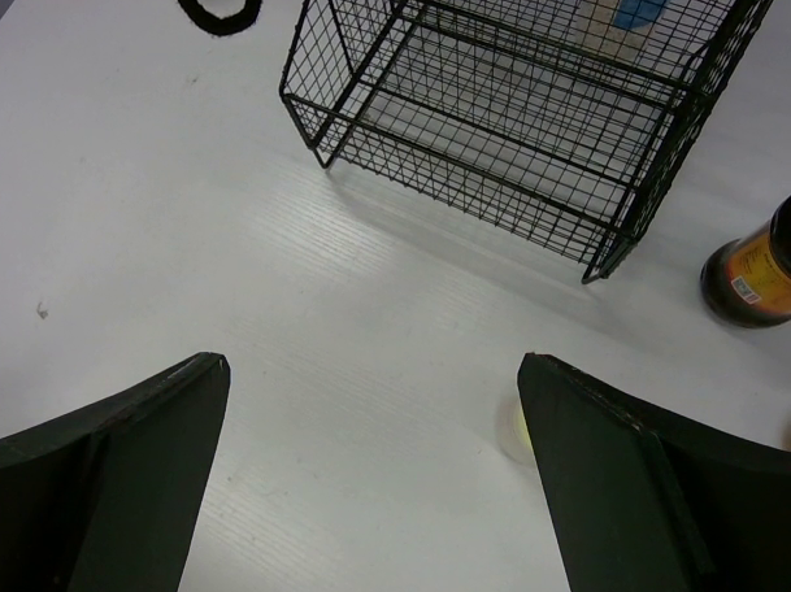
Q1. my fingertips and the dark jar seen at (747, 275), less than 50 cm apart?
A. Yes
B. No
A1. A

